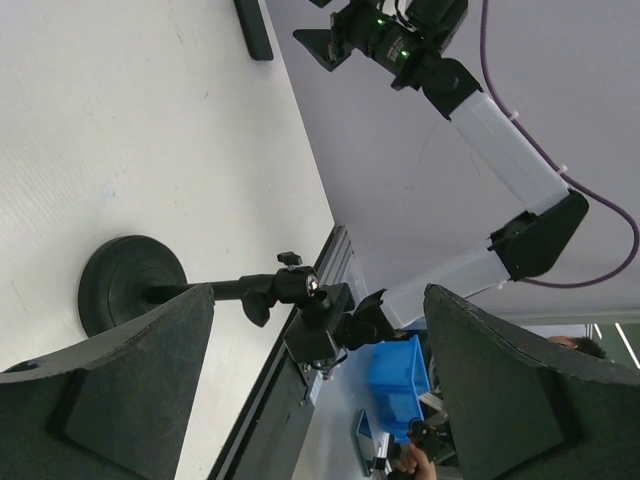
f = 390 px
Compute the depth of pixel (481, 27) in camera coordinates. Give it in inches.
Around 25.2in.
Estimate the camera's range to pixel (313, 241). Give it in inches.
It's roughly 29.9in from the lens.
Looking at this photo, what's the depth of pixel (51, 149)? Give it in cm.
About 30.1cm.
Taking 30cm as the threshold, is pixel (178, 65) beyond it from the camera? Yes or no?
yes
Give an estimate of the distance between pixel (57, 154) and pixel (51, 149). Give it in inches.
I get 0.2in.
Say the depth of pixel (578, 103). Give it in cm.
67.2cm.
